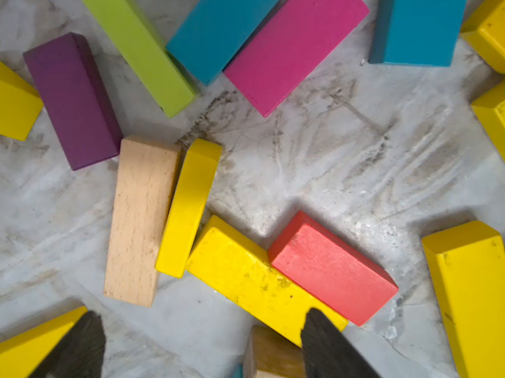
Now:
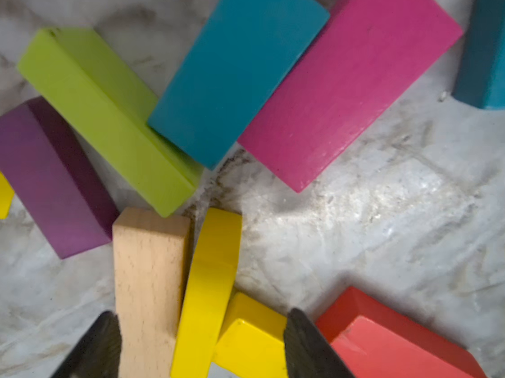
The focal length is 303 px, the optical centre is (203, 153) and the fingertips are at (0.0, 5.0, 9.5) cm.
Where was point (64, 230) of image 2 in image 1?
[80, 143]
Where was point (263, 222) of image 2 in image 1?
[237, 152]
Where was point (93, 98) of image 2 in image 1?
[132, 22]
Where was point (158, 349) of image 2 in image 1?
[143, 259]
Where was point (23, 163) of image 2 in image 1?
[58, 81]
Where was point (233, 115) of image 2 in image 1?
[225, 46]
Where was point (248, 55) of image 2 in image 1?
[238, 5]
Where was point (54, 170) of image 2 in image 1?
[82, 89]
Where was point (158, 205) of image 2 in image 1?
[166, 106]
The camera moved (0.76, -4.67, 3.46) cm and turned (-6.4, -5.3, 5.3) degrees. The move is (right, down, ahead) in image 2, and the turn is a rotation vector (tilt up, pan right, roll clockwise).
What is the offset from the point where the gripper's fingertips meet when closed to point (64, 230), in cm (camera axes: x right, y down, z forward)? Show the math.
Match in image 1: (80, 143)
Lens distortion: small
Without the rotation = (80, 143) rotated by (6.4, 5.3, -5.3) degrees = (109, 120)
Parallax in y = 120 - 230 = -110 px
Pixels from centre = 120 - 153 = -33 px
Depth = (focal length * move down - pixels from centre * move ahead) / parallax = (303 * (-4.67) - (-33) * 3.46) / (-110) = (-1415.01 - (-114.18)) / (-110) = -1300.83 / (-110) = 11.8 cm
Right of the camera: about -5.5 cm
Down from the camera: about 2.8 cm
Offset = (right, down, depth) - fingertips = (-5.5, 2.8, 11.8) - (0.0, 5.0, 9.5) = (-5.5, -2.2, 2.3) cm
Would closing now pinch that exact spot? no
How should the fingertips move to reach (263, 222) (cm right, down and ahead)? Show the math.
Match in image 1: (237, 152)
Lens distortion: small
Without the rotation = (237, 152) rotated by (6.4, 5.3, -5.3) degrees = (264, 113)
Parallax in y = 113 - 222 = -109 px
Pixels from centre = 113 - 153 = -40 px
Depth = (focal length * move down - pixels from centre * move ahead) / parallax = (303 * (-4.67) - (-40) * 3.46) / (-109) = (-1415.01 - (-138.4)) / (-109) = -1276.61 / (-109) = 11.7 cm
Right of the camera: about 2.3 cm
Down from the camera: about 2.5 cm
Offset = (right, down, depth) - fingertips = (2.3, 2.5, 11.7) - (0.0, 5.0, 9.5) = (2.3, -2.5, 2.2) cm
Would closing now pinch that exact spot? no
